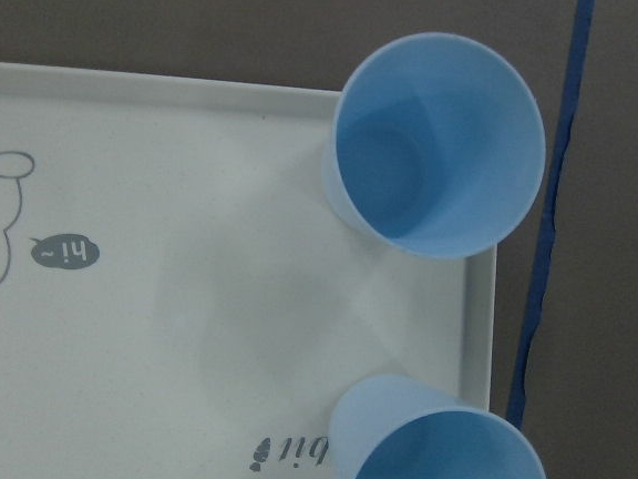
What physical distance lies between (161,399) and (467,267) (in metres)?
0.165

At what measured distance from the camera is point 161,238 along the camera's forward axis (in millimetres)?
242

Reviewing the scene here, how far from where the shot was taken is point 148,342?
0.791 feet

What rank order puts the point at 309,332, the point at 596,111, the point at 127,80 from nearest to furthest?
the point at 127,80
the point at 309,332
the point at 596,111

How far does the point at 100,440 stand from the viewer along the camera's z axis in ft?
0.780

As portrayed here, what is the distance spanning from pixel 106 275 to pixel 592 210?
251 millimetres

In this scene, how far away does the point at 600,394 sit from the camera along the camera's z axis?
280mm

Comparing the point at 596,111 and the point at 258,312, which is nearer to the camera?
the point at 258,312

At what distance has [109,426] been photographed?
23.8 cm

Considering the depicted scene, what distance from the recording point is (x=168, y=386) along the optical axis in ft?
0.796

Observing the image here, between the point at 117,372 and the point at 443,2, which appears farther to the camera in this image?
the point at 443,2

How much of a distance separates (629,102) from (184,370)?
0.902 feet

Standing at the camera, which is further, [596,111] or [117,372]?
[596,111]

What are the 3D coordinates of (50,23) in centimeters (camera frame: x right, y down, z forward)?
(-12.0, -9.7, 23.5)

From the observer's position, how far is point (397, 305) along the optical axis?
26.0 cm

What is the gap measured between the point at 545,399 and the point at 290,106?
204 mm

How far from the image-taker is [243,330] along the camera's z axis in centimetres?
24.8

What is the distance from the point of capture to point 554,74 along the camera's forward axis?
274 mm

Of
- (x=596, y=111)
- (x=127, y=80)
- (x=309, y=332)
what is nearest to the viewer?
(x=127, y=80)

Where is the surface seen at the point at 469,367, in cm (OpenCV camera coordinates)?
(7.8, 6.6, 26.4)

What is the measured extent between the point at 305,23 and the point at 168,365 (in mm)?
176

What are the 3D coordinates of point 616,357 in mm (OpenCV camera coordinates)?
(165, 66, 281)

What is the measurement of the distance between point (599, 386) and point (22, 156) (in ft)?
1.030
